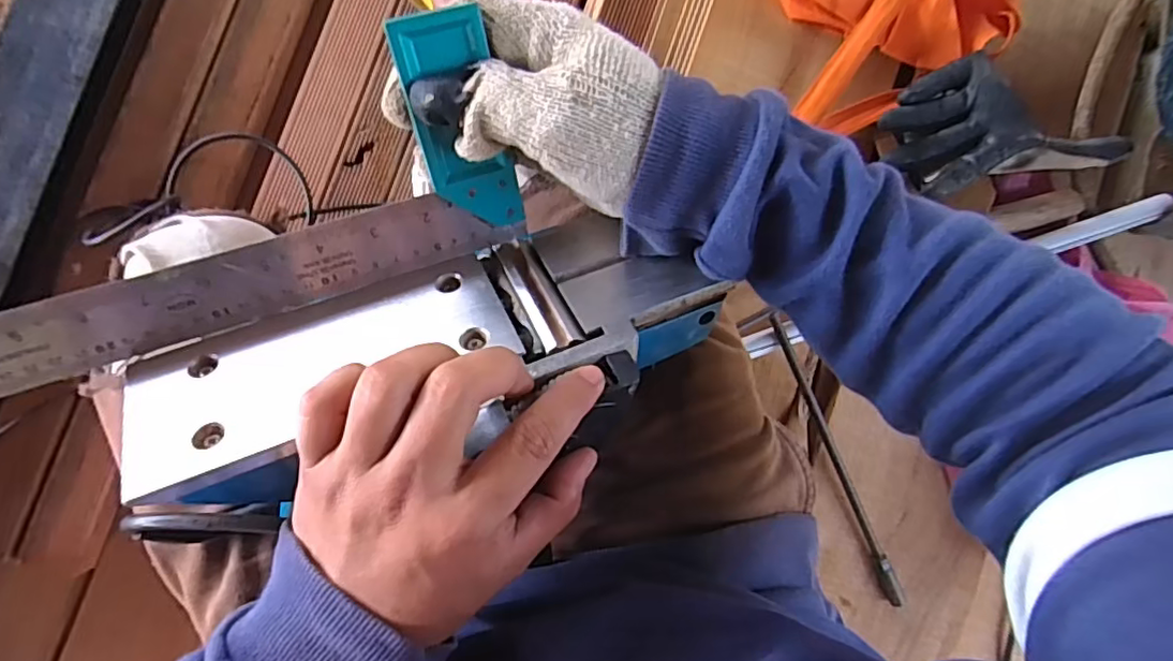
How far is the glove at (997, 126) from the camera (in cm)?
54.3
